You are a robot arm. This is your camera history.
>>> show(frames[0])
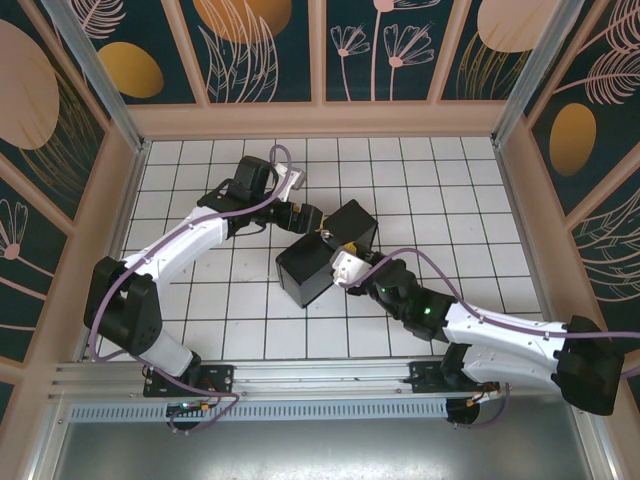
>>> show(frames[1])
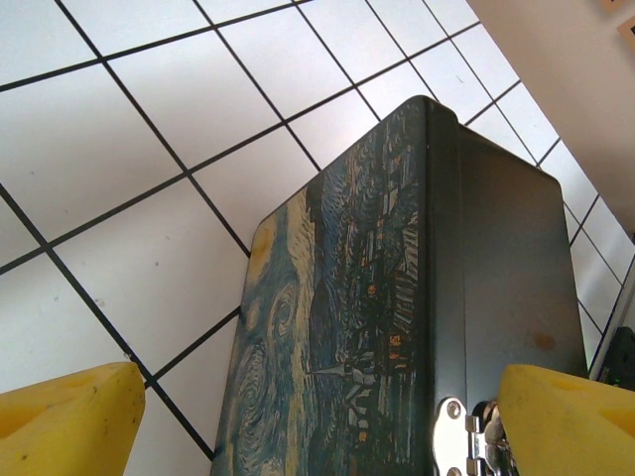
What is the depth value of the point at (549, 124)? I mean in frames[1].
Looks like 55.4cm.
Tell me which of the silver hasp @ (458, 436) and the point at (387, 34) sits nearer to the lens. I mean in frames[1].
the silver hasp @ (458, 436)
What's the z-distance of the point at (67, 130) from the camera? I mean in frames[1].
About 25.2cm.
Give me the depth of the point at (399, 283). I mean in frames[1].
12.9cm from the camera.
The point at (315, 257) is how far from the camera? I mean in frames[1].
The camera is 19.1cm from the point at (315, 257).
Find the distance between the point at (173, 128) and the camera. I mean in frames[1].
It's about 28.7cm away.
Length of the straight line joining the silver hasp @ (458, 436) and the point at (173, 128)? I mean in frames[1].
Close to 26.8cm.
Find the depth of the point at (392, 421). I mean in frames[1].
Estimated at 11.3cm.
